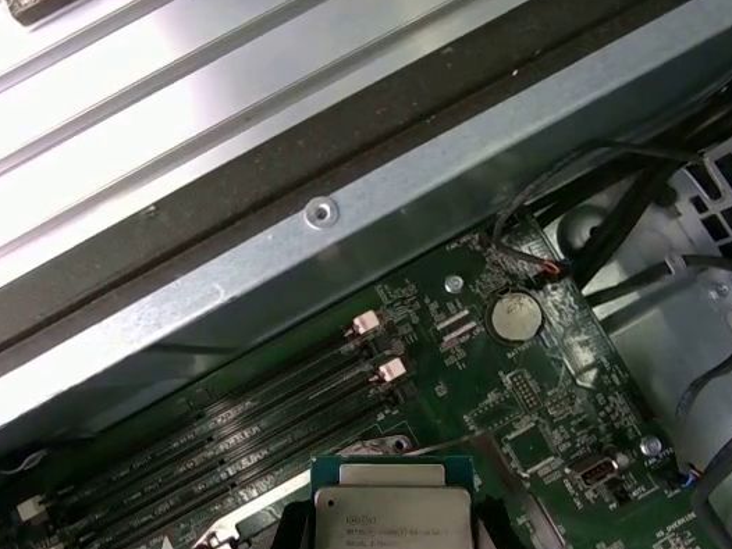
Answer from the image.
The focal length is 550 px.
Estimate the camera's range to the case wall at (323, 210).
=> 3in
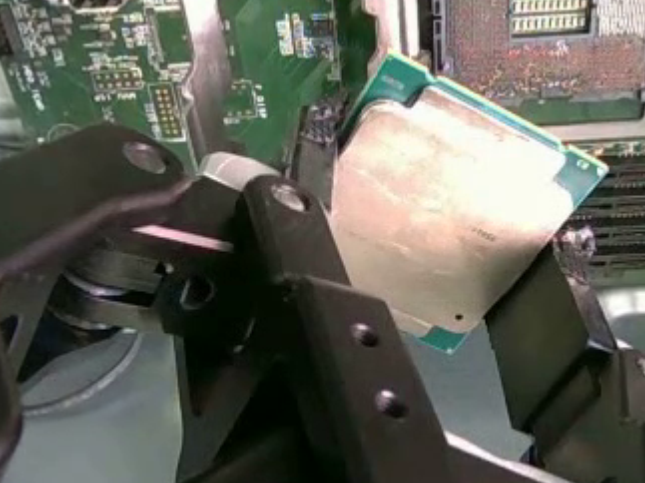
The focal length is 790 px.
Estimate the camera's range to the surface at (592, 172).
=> 6in
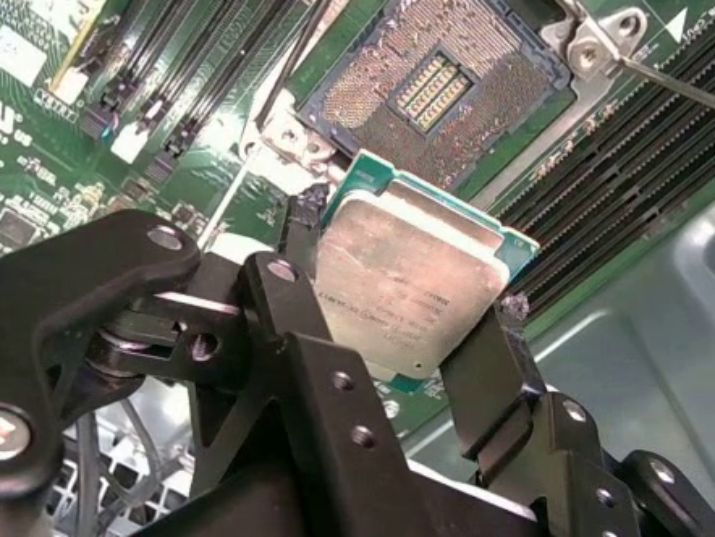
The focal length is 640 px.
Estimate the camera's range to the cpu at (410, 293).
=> 6in
